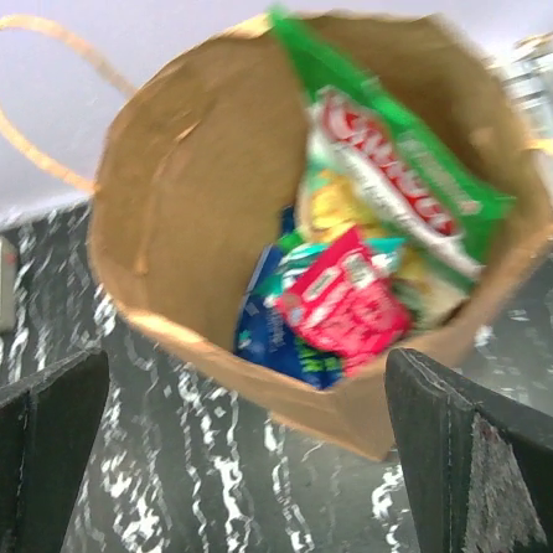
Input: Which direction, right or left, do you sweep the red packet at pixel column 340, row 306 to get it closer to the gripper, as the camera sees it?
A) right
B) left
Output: B
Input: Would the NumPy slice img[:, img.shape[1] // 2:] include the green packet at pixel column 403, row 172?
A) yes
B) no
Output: A
